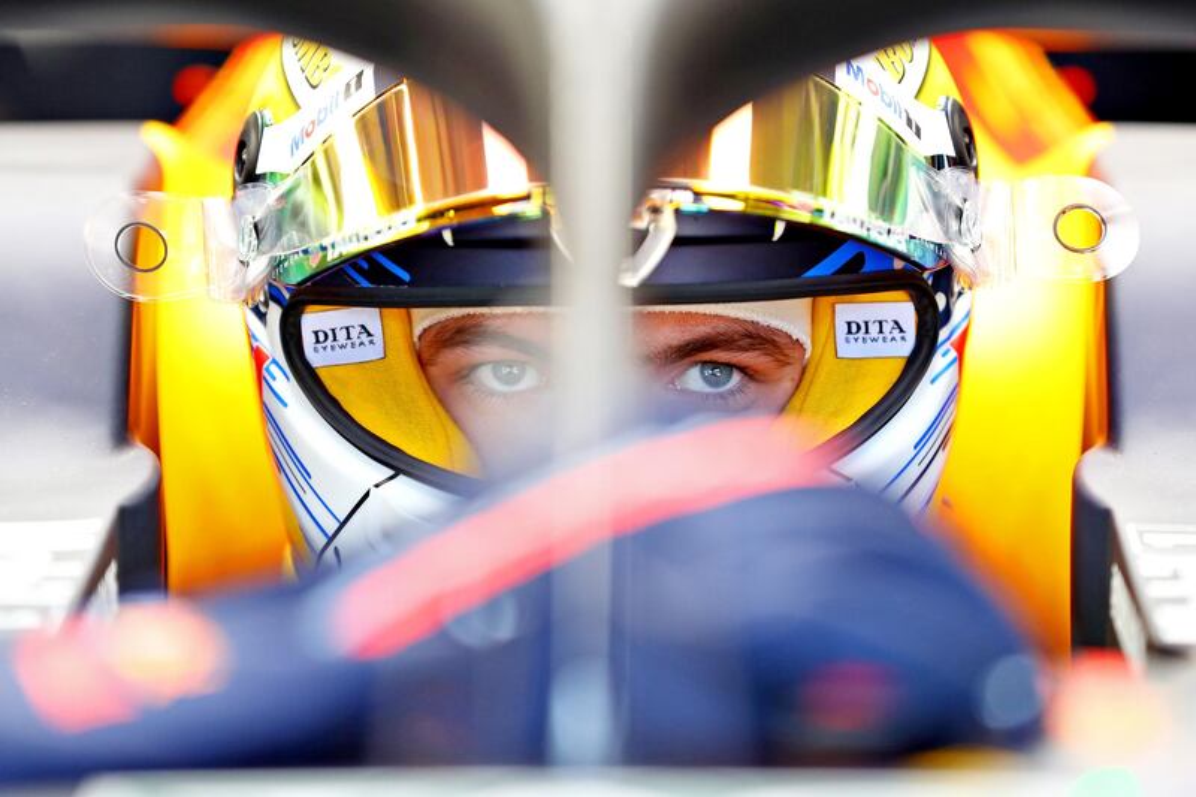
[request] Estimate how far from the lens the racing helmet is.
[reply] 30.9 inches
